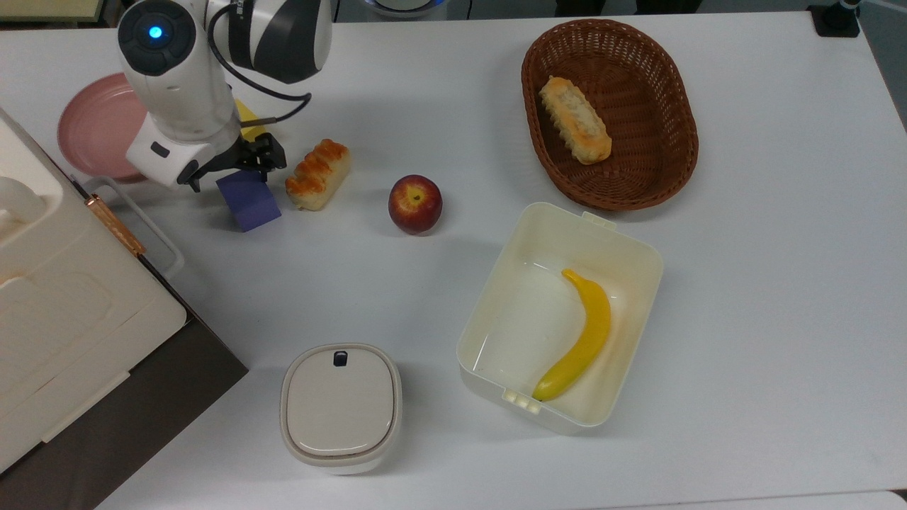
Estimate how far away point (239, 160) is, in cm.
81.6
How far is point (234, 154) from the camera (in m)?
0.762
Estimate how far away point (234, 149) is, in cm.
75.5
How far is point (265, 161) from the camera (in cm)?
85.4
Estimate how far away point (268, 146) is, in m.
0.806
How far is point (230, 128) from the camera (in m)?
0.699
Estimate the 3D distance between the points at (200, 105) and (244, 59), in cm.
7.0
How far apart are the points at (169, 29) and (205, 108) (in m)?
0.085
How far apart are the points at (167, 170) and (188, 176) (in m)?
0.024
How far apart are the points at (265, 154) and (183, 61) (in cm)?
25.0
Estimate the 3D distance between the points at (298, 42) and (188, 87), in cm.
11.5
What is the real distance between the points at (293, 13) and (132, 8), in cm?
14.2
